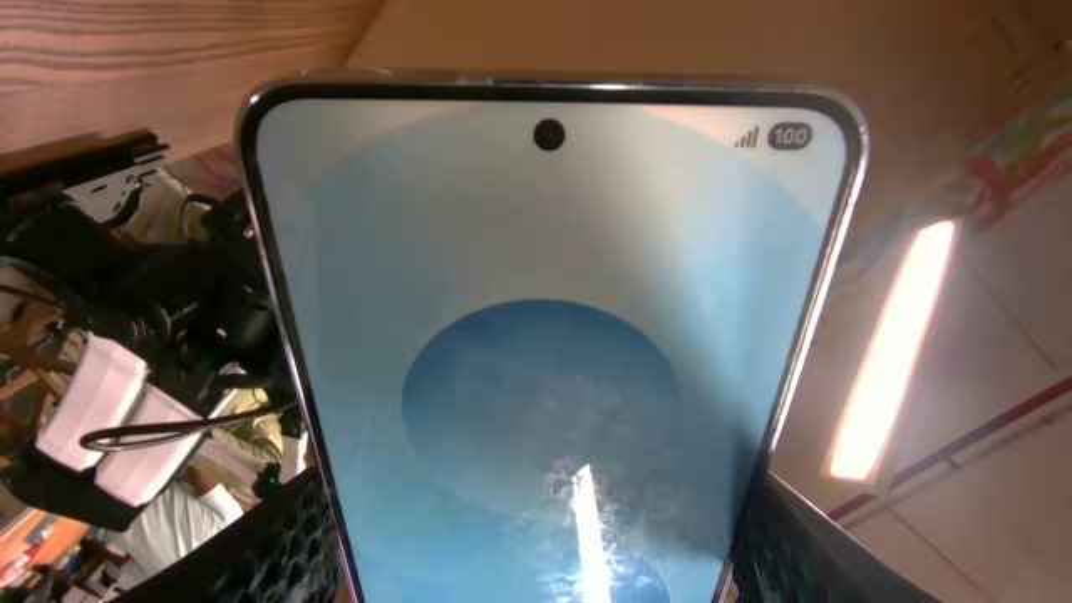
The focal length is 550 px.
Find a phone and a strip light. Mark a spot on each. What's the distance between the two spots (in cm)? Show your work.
Phone: pixel (548, 245), depth ≈ 6.9 cm
Strip light: pixel (883, 376), depth ≈ 182.3 cm
Gap in the image plane ≈ 119.9 cm
Depth gap = 182.3 − 6.9 = 175.4 cm
Distance = √(gap in the image plane² + depth gap²) = √(119.9² + 175.4²) = 212.5 cm
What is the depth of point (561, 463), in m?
0.085
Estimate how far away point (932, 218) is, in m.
2.185
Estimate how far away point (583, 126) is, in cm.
6.3
